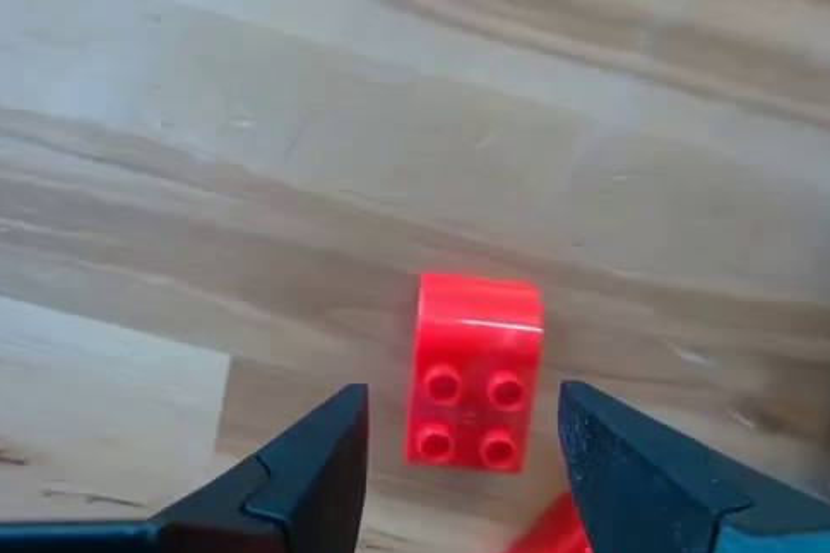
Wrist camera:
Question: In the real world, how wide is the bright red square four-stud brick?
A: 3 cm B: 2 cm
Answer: A

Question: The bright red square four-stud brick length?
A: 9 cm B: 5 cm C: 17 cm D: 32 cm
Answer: B

